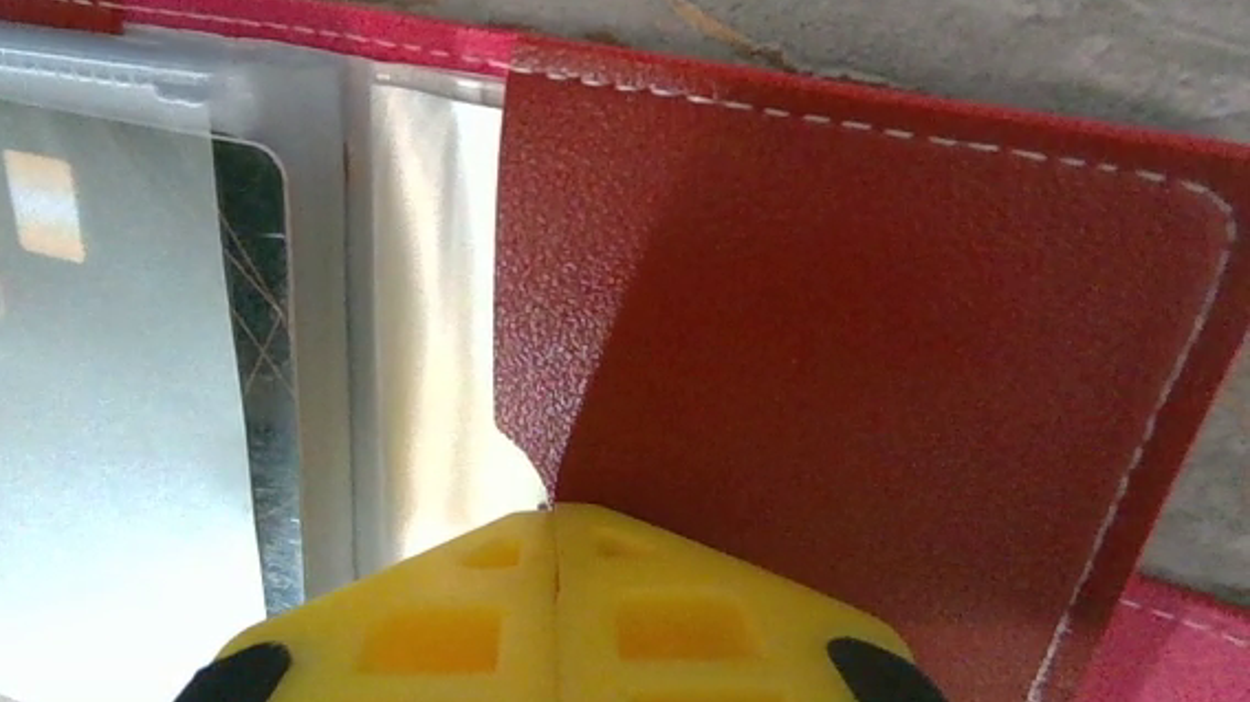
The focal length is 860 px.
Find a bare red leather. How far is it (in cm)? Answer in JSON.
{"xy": [894, 348], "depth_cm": 7.5}
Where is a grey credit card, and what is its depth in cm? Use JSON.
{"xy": [84, 271], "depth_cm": 8.9}
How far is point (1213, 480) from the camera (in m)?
0.073
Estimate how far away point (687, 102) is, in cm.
7.3
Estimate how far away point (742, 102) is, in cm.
7.2
